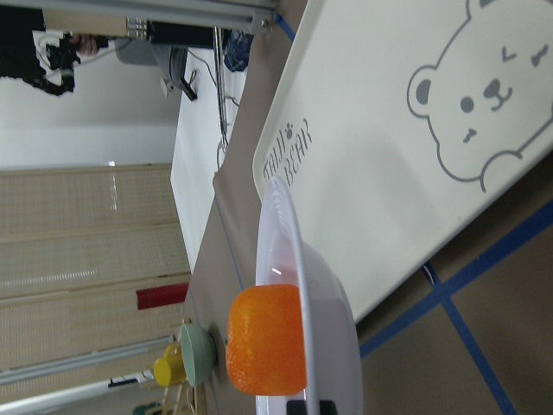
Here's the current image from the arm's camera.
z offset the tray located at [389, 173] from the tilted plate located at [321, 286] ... 14.3 cm
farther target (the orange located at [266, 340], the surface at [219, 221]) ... The surface at [219, 221]
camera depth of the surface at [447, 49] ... 26.3 cm
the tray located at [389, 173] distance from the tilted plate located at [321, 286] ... 17.1 cm
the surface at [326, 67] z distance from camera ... 39.1 cm
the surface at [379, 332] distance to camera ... 35.4 cm
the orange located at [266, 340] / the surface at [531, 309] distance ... 15.6 cm
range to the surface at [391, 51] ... 30.8 cm
